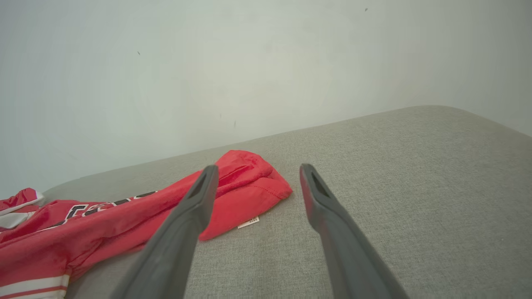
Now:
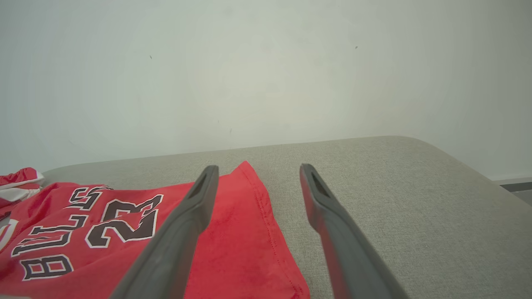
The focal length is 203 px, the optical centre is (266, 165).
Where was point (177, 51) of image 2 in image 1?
[165, 41]
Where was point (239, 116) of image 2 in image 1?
[242, 105]
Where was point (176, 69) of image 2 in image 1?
[167, 62]
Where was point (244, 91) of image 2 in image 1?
[243, 76]
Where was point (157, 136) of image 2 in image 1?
[158, 138]
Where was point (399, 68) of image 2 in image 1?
[416, 28]
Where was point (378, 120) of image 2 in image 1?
[396, 90]
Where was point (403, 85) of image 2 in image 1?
[422, 47]
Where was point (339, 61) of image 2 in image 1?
[348, 27]
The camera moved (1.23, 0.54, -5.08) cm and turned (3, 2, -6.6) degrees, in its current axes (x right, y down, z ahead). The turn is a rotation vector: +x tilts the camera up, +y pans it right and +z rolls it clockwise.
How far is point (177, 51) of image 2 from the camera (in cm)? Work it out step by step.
In image 1: (165, 41)
Lens distortion: small
Corrected for the turn = (165, 41) rotated by (-3, -2, 6.6) degrees = (174, 42)
Disparity in y = 42 - 51 = -9 px, too small to triangulate
Depth ≈ 56.3 cm
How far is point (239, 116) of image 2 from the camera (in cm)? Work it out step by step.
In image 1: (242, 105)
Lens distortion: small
Corrected for the turn = (242, 105) rotated by (-3, -2, 6.6) degrees = (242, 113)
Disparity in x = 242 - 239 = 3 px, too small to triangulate
Depth ≈ 63.2 cm
